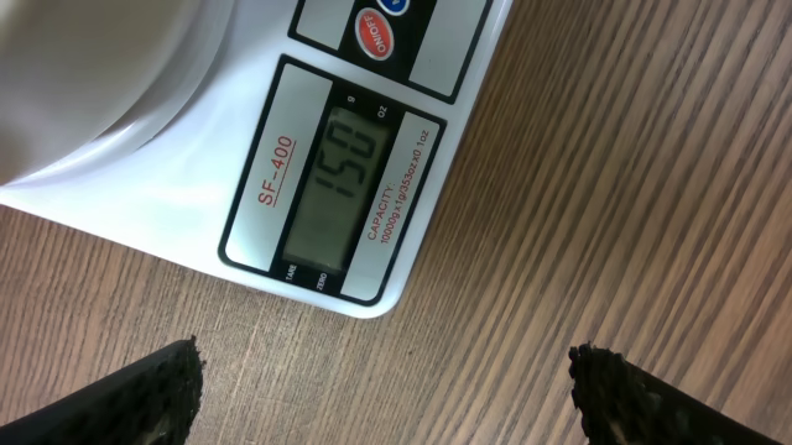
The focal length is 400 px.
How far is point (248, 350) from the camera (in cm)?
15.6
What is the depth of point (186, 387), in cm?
8.9
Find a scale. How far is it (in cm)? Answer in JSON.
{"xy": [276, 193], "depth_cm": 12.7}
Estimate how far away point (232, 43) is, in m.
0.12
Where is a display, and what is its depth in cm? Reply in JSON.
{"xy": [334, 202], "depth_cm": 13.1}
